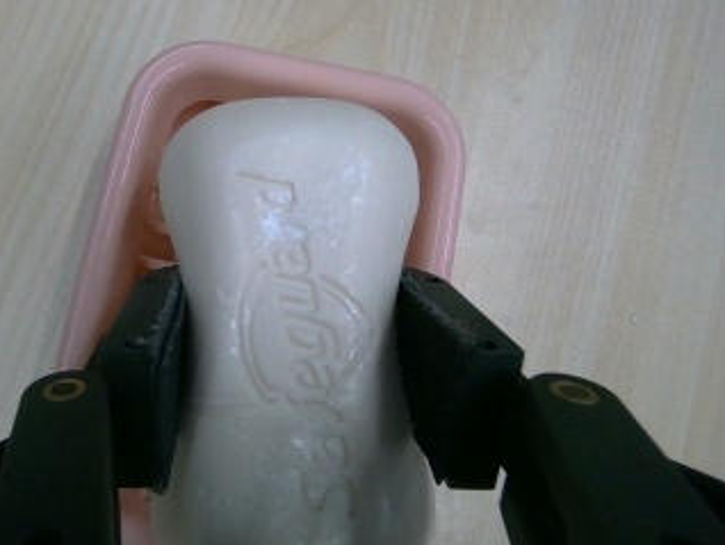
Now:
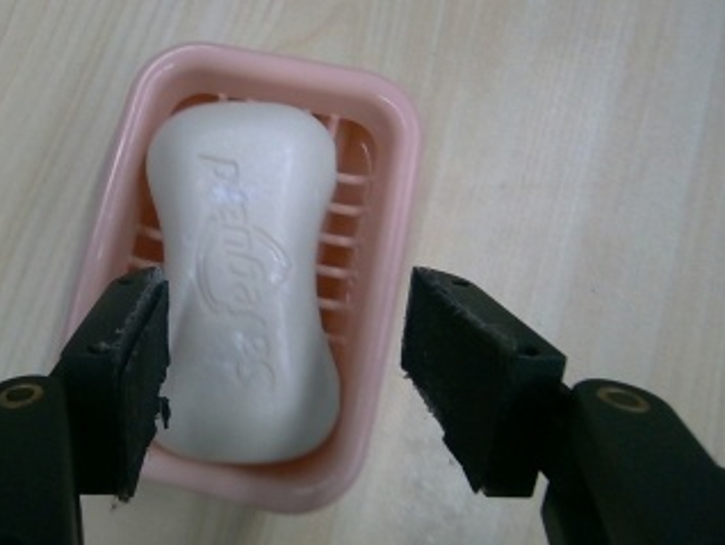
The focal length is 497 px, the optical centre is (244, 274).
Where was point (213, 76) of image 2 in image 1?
[224, 81]
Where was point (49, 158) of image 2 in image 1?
[26, 170]
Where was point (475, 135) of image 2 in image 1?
[506, 149]
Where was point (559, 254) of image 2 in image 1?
[597, 280]
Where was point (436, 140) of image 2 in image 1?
[464, 154]
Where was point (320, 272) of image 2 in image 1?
hidden
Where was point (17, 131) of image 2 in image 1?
out of view
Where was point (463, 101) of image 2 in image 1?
[493, 111]
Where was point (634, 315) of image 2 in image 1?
[676, 347]
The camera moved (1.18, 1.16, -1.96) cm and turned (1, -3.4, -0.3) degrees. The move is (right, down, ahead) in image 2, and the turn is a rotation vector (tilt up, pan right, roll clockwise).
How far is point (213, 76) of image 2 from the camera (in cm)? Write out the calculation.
Match in image 1: (224, 81)
Lens distortion: small
With the camera's turn undone = (224, 81) rotated by (-1, 3.4, 0.3) degrees = (255, 91)
Shift in x = 255 − 213 = 42 px
Pixels from centre = 255 − 244 = 11 px
Depth = (focal length × move right − pixels from centre × move ahead) / shift = (497 × 1.18 − 11 × (-1.96)) / 42 = (586.46 − (-21.56)) / 42 = 608.02 / 42 = 14.5 cm
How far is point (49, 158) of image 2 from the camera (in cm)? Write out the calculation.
Match in image 1: (26, 170)
Lens distortion: small
With the camera's turn undone = (26, 170) rotated by (-1, 3.4, 0.3) degrees = (61, 180)
Shift in y = 180 − 158 = 22 px
Pixels from centre = 180 − 274 = -94 px
Depth = (focal length × move down − pixels from centre × move ahead) / shift = (497 × 1.16 − (-94) × (-1.96)) / 22 = (576.52 − 184.24) / 22 = 392.28 / 22 = 17.8 cm
